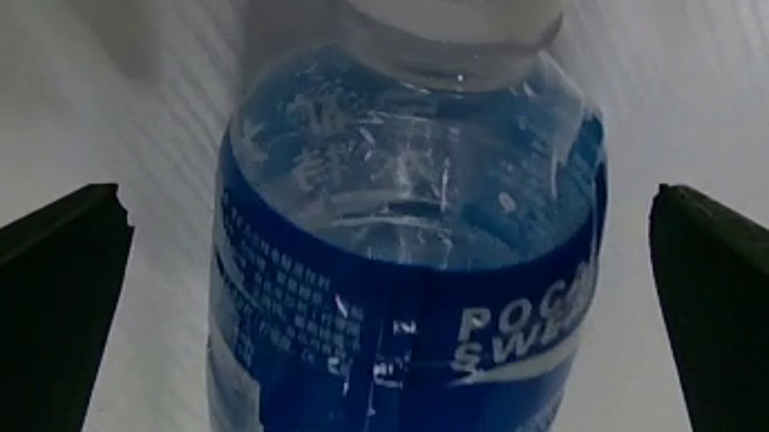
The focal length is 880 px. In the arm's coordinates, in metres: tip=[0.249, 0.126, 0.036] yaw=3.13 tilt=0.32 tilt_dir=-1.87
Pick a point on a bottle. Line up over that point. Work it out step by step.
Bottle: at (412, 296)
Where the gripper would land: (383, 202)
Offset right in the image: about 0.002 m
Offset up in the image: about 0.013 m (as if seen from straight overhead; perspective puts the point's pixel below the landing spot)
Image right, in the arm's axes = (cos(yaw), sin(yaw)) = (cos(3.13), sin(3.13)) = (-1.000, 0.012)
Image up, in the arm's axes = (-sin(yaw), cos(yaw)) = (-0.012, -1.000)
Move = offset right * image right + offset up * image up = 0.002 * (-1.000, 0.012) + 0.013 * (-0.012, -1.000) = (-0.002, -0.013) m
Target = tip + move = (0.249, 0.126) + (-0.002, -0.013) = (0.247, 0.113) m
Distance to move = sqrt((-0.002)^2 + (-0.013)^2) = 0.013 m
Already lined up (within 0.02 m)? 0.013 < 0.02, so yes
